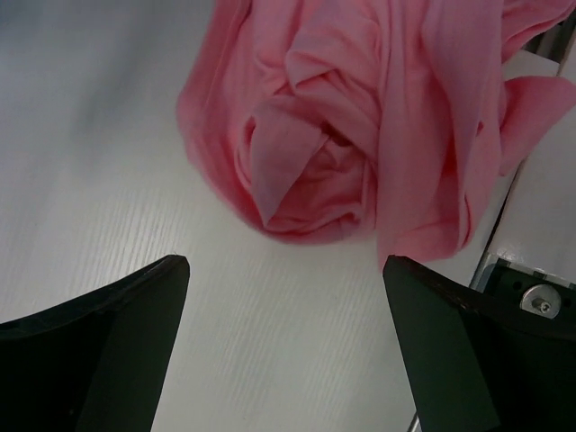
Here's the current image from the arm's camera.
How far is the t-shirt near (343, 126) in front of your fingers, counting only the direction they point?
Approximately 0.107 meters.

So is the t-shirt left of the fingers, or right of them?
Right.

